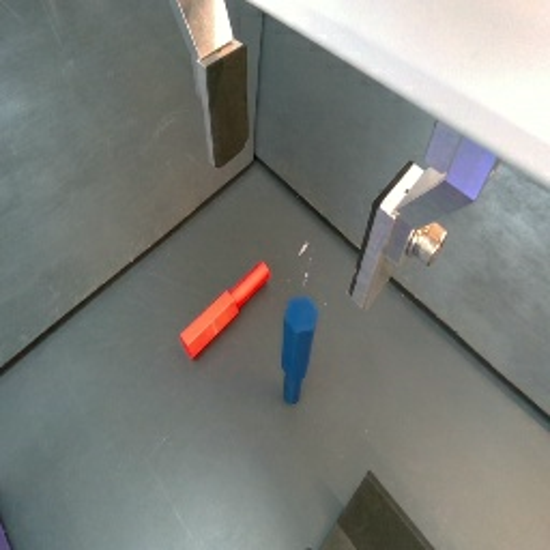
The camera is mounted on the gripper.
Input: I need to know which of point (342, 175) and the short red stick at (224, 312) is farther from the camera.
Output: Point (342, 175)
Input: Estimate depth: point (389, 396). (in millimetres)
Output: Around 299 mm
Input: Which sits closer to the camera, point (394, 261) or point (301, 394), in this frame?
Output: Point (394, 261)
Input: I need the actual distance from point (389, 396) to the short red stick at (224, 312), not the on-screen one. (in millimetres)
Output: Around 160 mm
